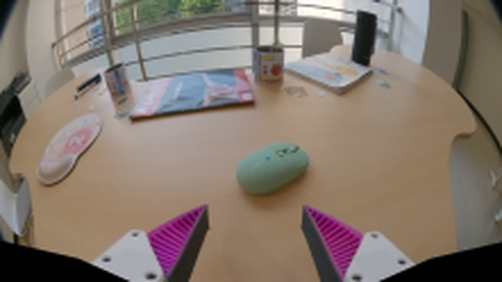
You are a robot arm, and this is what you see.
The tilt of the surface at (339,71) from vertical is 90°.
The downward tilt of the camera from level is 41°.
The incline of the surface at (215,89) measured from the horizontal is 1°.
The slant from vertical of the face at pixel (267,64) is 4°.
